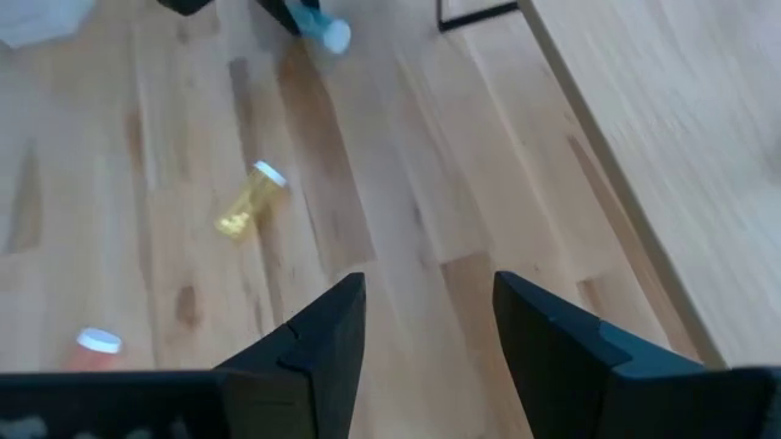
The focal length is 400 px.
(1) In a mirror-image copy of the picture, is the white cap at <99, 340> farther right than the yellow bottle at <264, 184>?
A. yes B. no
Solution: A. yes
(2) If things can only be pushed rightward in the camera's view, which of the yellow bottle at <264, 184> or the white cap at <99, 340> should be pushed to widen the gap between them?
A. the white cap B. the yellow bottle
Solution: B. the yellow bottle
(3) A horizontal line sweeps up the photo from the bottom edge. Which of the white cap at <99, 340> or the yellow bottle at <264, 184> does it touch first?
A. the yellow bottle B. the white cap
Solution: B. the white cap
